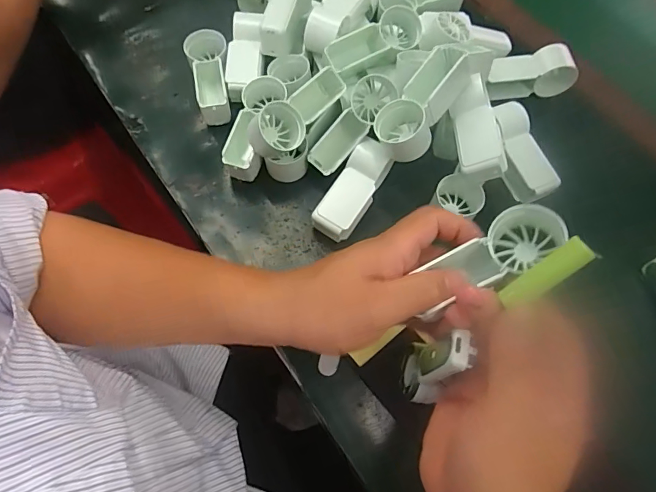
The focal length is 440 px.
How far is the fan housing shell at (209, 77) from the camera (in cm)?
41.9
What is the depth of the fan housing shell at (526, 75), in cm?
43.6
